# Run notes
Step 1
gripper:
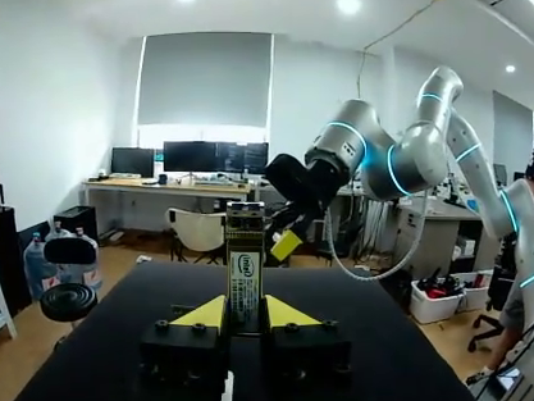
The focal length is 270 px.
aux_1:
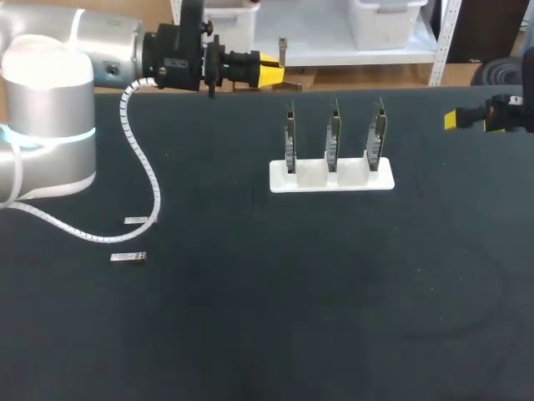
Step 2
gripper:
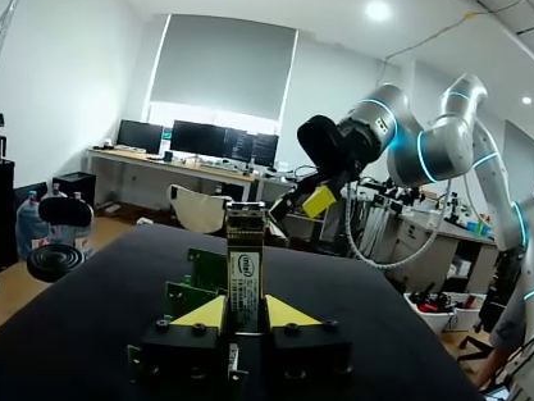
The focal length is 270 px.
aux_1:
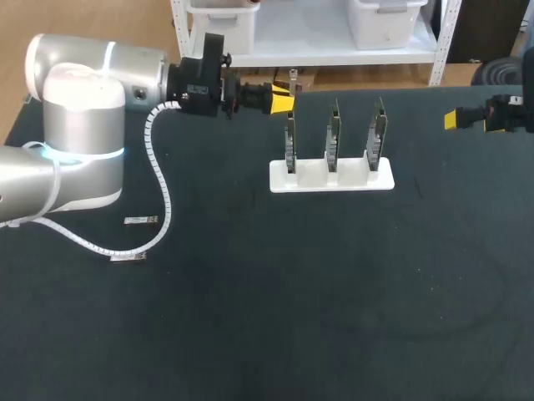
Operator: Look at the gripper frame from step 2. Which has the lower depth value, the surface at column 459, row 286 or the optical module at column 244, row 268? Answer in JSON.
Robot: {"result": "optical module at column 244, row 268"}
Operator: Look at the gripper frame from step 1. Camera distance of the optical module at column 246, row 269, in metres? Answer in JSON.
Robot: {"result_m": 0.1}
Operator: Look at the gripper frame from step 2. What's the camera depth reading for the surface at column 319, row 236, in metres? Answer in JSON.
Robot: {"result_m": 2.9}
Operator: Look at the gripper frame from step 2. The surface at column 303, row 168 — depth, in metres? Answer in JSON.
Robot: {"result_m": 3.0}
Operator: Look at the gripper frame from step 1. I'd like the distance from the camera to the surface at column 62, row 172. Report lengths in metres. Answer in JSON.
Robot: {"result_m": 2.1}
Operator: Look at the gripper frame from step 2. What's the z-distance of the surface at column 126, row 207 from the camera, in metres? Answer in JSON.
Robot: {"result_m": 3.0}
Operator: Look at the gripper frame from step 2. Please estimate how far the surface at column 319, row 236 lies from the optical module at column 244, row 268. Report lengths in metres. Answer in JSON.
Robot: {"result_m": 2.9}
